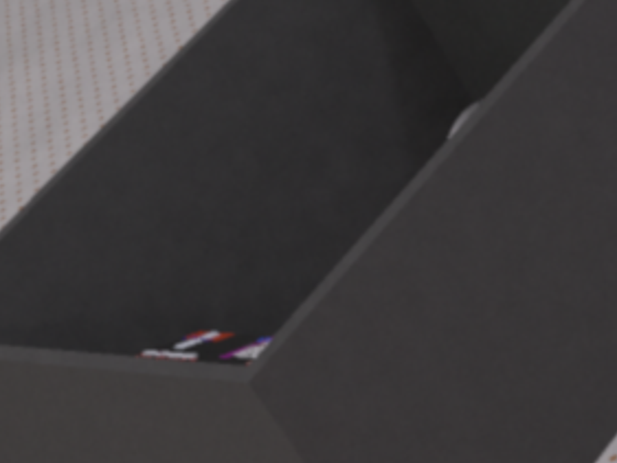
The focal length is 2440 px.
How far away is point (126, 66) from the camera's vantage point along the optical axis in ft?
6.195

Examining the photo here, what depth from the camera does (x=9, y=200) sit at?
1.794 meters

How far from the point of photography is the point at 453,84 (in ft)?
4.828

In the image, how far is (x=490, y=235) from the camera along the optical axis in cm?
109.3

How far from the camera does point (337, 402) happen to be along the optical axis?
1.037 metres

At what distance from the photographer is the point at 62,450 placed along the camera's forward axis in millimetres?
1185

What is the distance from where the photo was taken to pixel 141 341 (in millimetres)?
1329
